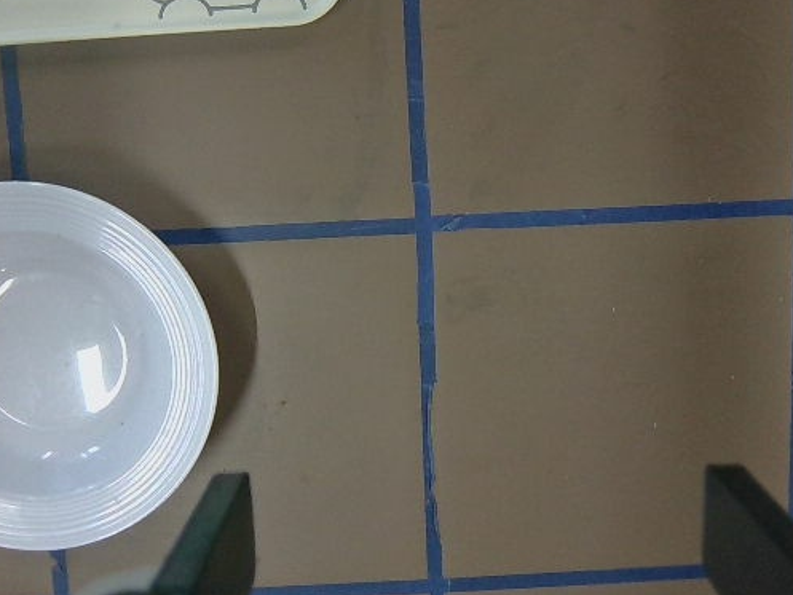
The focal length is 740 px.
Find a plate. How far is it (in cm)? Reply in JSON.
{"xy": [61, 345], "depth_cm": 46.5}
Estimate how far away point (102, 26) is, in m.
0.446
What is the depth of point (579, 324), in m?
0.475
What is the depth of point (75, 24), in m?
0.446
